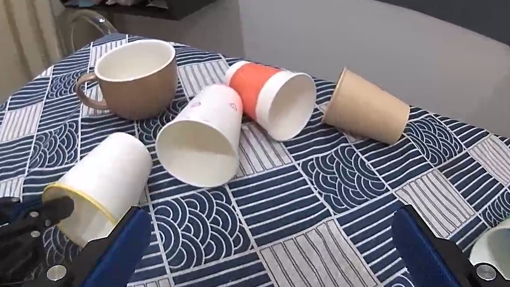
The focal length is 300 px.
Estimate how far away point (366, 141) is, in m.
0.332
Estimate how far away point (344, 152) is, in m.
0.315
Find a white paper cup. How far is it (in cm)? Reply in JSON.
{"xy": [109, 179], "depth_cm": 19.6}
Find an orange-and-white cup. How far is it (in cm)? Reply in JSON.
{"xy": [277, 98], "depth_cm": 29.2}
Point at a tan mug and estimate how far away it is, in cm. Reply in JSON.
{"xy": [136, 93], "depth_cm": 30.0}
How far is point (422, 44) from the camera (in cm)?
79.2
